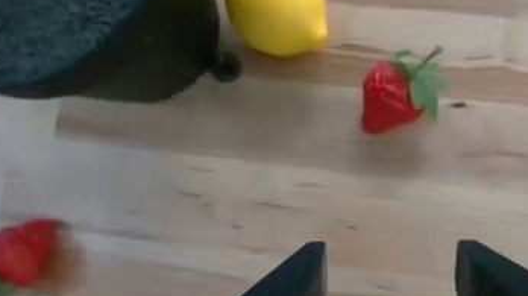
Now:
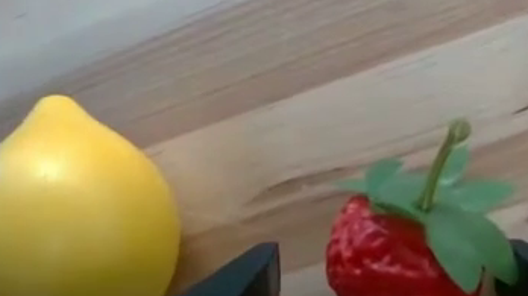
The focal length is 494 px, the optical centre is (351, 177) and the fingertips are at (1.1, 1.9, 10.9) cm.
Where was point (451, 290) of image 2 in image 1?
[411, 108]
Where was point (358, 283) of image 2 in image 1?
[375, 91]
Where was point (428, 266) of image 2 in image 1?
[405, 96]
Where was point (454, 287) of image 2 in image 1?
[412, 108]
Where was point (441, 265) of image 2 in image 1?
[410, 98]
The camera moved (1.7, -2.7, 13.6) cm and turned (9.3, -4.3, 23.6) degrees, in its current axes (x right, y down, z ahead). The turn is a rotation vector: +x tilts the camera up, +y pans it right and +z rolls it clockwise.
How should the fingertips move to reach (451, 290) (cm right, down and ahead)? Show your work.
Match in image 1: (411, 108)
Lens distortion: small
With the camera's turn undone = (411, 108) rotated by (-9.3, 4.3, -23.6) degrees = (431, 160)
Shift in y = 160 - 290 = -130 px
Pixels from centre = 160 - 177 = -17 px
Depth = (focal length * move down - pixels from centre * move ahead) / shift = (494 * (-2.7) - (-17) * 13.6) / (-130) = (-1333.8 - (-231.2)) / (-130) = -1102.6 / (-130) = 8.5 cm
Right of the camera = (x - centre x) * depth / focal length = (451 - 351) * 8.5 / 494 = 1.7 cm
Down from the camera = (y - centre y) * depth / focal length = (290 - 177) * 8.5 / 494 = 1.9 cm
From the fingertips = (right, down, depth) - fingertips = (1.7, 1.9, 8.5) - (1.1, 1.9, 10.9) = (0.6, 0.0, -2.4) cm
Would closing now pinch that exact spot? yes
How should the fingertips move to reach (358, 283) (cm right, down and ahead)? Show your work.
Match in image 1: (375, 91)
Lens distortion: small
With the camera's turn undone = (375, 91) rotated by (-9.3, 4.3, -23.6) degrees = (391, 160)
Shift in y = 160 - 283 = -123 px
Pixels from centre = 160 - 177 = -17 px
Depth = (focal length * move down - pixels from centre * move ahead) / shift = (494 * (-2.7) - (-17) * 13.6) / (-123) = (-1333.8 - (-231.2)) / (-123) = -1102.6 / (-123) = 9.0 cm
Right of the camera = (x - centre x) * depth / focal length = (358 - 351) * 9.0 / 494 = 0.1 cm
Down from the camera = (y - centre y) * depth / focal length = (283 - 177) * 9.0 / 494 = 1.9 cm
From the fingertips = (right, down, depth) - fingertips = (0.1, 1.9, 9.0) - (1.1, 1.9, 10.9) = (-1.0, 0.0, -1.9) cm
Would closing now pinch that exact spot? yes
